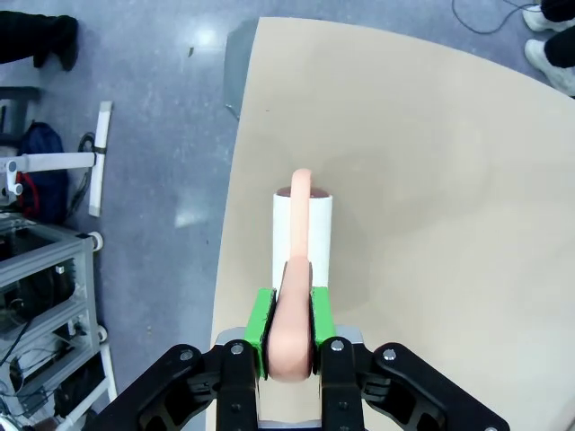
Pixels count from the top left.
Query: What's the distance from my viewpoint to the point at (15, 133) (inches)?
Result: About 46.5 in
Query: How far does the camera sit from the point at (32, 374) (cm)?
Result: About 105.4 cm
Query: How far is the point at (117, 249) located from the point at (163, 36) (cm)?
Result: About 93.5 cm
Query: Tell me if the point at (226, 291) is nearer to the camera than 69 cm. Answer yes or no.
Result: Yes
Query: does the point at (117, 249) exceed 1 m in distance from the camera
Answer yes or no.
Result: Yes
